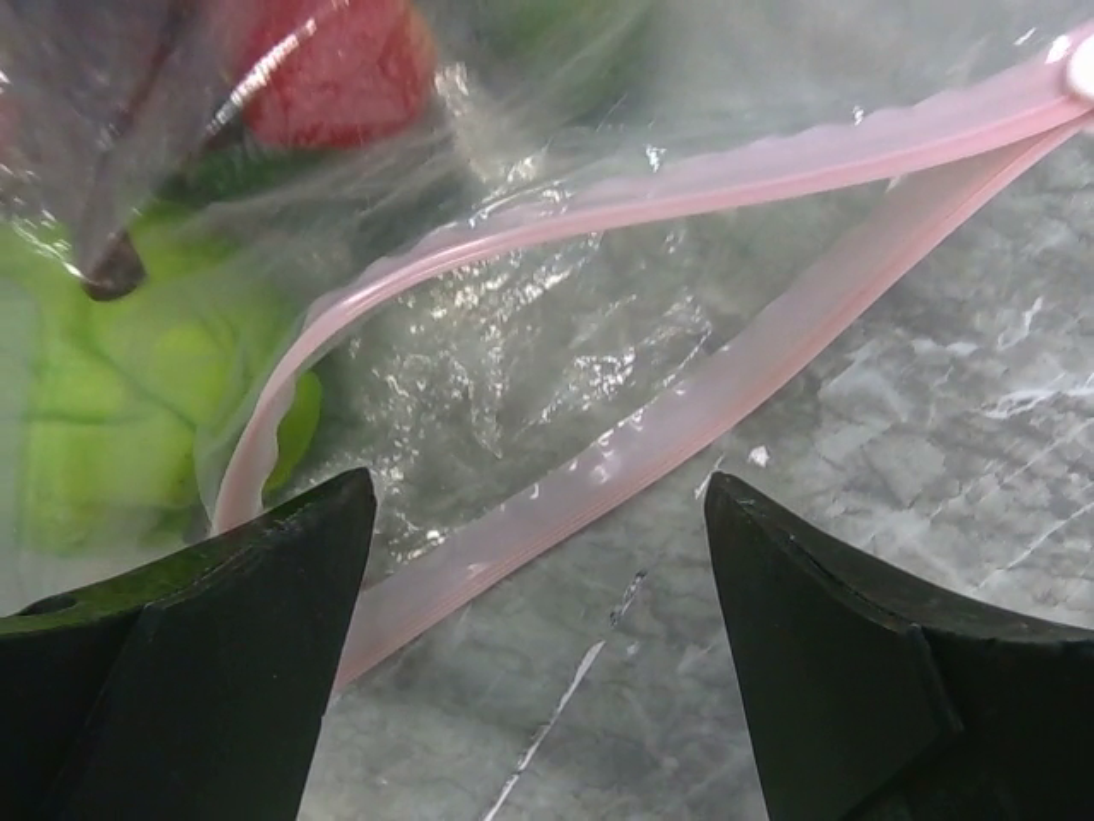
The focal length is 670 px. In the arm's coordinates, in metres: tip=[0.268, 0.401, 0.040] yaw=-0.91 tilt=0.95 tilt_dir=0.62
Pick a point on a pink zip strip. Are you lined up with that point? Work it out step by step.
Pink zip strip: pixel (717, 171)
Spot straight below the gripper: (536, 484)
Error right in the picture ≈ 0.048 m
Error up in the picture ≈ 0.085 m
Picture right, in the arm's axes = (cos(yaw), sin(yaw)) = (cos(-0.91), sin(-0.91)) = (0.614, -0.790)
Picture up, in the arm's axes = (-sin(yaw), cos(yaw)) = (0.790, 0.614)
Move = error right × picture right + error up × picture up = 0.048 × (0.614, -0.790) + 0.085 × (0.790, 0.614) = (0.097, 0.014) m
Target = tip + move = (0.268, 0.401) + (0.097, 0.014) = (0.365, 0.415) m
Distance to move = √(0.097² + 0.014²) = 0.098 m
Lined up (within 0.02 m)? 0.098 ≥ 0.02, so no
